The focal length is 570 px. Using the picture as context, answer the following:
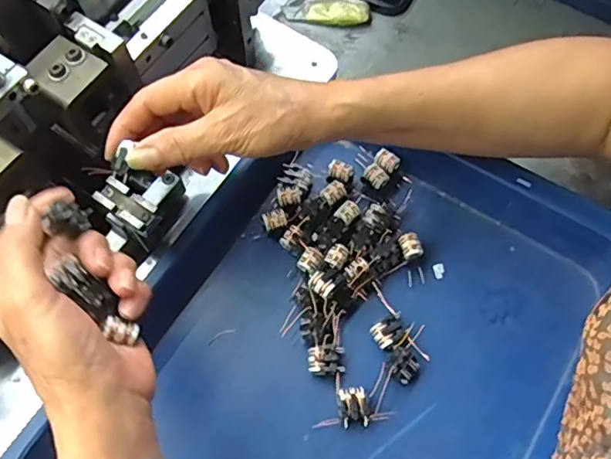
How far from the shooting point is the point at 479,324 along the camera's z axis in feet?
1.310

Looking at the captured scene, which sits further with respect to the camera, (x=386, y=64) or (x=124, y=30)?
(x=386, y=64)

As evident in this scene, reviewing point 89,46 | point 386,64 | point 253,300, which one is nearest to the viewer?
point 89,46

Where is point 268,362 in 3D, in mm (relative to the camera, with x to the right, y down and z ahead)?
(-26, 93, 397)

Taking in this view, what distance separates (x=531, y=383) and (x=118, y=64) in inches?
13.33

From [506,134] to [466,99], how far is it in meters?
0.038

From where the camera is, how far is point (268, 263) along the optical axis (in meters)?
0.427

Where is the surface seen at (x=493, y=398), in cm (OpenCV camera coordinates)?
(12.6, 11.3, 38.0)

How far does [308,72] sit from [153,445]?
33.2 centimetres

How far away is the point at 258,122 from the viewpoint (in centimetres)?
32.2

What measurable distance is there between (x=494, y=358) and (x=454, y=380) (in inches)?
1.29

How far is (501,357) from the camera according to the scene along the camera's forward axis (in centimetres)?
38.9

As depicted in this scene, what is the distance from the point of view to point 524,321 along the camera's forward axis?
40.2 cm

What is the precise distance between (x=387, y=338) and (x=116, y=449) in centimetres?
19.3

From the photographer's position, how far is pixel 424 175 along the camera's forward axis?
0.444 m

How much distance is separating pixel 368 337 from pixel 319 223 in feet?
0.288

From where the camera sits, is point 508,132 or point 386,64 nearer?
point 508,132

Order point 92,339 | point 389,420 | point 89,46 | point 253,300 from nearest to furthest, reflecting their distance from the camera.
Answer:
point 92,339 → point 89,46 → point 389,420 → point 253,300

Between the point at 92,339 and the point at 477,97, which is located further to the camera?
the point at 477,97

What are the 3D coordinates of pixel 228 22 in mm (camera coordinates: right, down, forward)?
(-59, -160, 438)

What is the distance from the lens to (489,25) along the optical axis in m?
0.568

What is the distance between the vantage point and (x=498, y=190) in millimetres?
414

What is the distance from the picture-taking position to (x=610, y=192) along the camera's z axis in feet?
1.573
